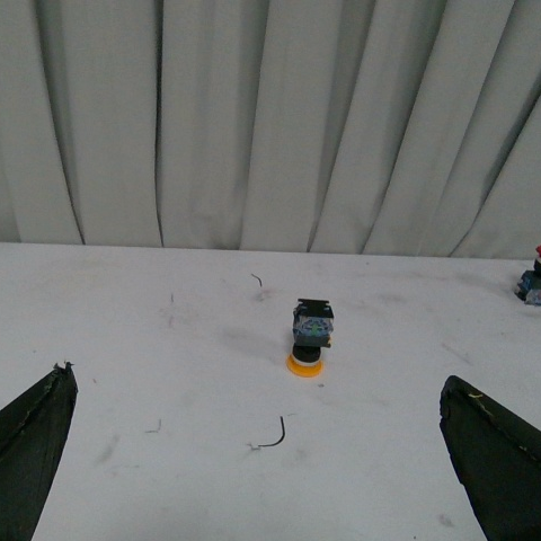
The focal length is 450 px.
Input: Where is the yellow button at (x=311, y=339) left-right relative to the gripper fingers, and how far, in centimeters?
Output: 9.2 centimeters right
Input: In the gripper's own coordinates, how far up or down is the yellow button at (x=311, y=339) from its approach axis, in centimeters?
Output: 21.0 centimeters down
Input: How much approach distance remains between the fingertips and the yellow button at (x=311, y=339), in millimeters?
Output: around 281 millimeters
